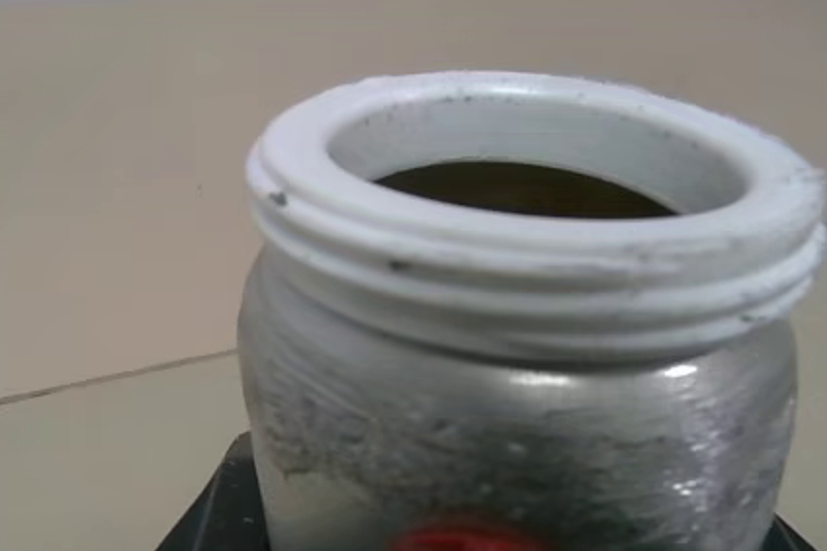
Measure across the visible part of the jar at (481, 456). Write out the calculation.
Real size ≈ 4.2 cm
Edges: (252, 445), (783, 472)
Apparent size = √((783 − 252)² + (472 − 445)²) = 532 px
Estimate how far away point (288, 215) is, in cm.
5.3
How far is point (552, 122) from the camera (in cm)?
6.7
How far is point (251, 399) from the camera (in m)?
0.061
